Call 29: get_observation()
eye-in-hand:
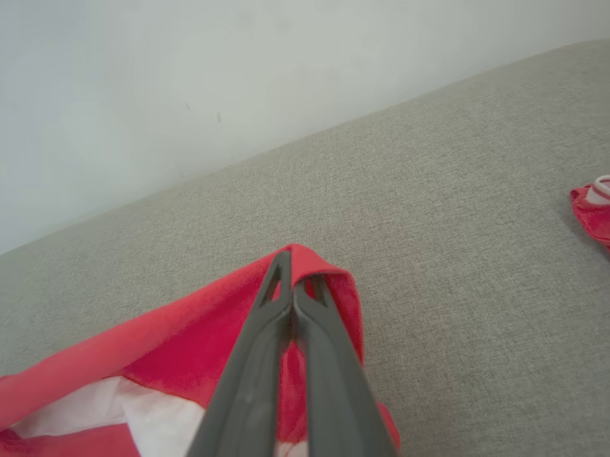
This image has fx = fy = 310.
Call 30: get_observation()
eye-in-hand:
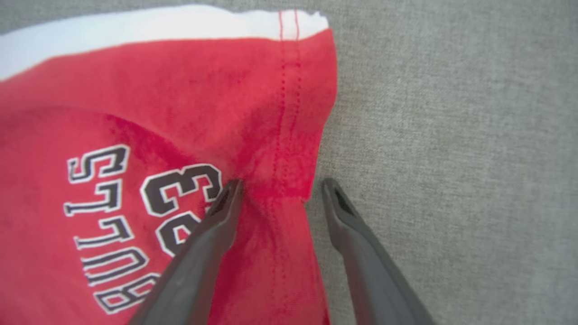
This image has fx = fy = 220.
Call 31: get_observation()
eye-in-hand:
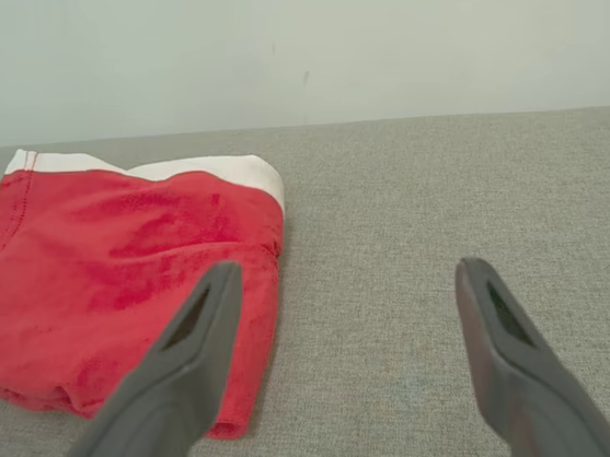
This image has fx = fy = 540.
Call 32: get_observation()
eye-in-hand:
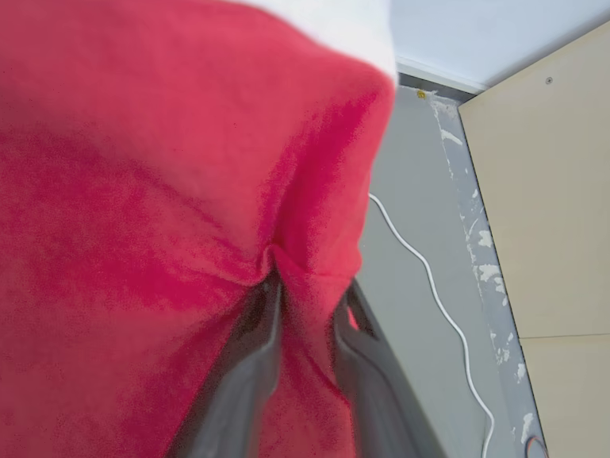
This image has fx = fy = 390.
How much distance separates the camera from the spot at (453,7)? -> About 60.8 cm.
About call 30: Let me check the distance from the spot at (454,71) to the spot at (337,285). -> ~10.3 cm
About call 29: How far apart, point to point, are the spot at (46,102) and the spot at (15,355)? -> Just about 37.0 cm.
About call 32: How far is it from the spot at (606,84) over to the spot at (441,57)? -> My estimate is 28.5 cm.
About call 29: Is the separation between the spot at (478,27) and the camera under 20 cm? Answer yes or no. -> no
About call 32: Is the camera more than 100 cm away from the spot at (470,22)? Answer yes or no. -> no
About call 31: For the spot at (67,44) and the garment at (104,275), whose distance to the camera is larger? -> Farther: the spot at (67,44)
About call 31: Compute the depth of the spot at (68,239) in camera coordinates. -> The spot at (68,239) sits about 28.9 cm away.
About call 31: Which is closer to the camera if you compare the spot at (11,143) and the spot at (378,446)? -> Looks like the spot at (378,446).
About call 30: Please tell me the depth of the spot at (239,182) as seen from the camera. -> Somewhere near 9.8 cm.
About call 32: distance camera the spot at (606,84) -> 66.3 cm from the camera.
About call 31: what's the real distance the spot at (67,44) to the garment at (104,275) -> Somewhere around 52.6 cm.
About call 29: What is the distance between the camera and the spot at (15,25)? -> Looks like 39.1 cm.
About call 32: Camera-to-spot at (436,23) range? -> Somewhere near 63.2 cm.
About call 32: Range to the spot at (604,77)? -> Its depth is about 66.8 cm.
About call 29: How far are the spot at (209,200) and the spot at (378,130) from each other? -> 19.2 cm or so.
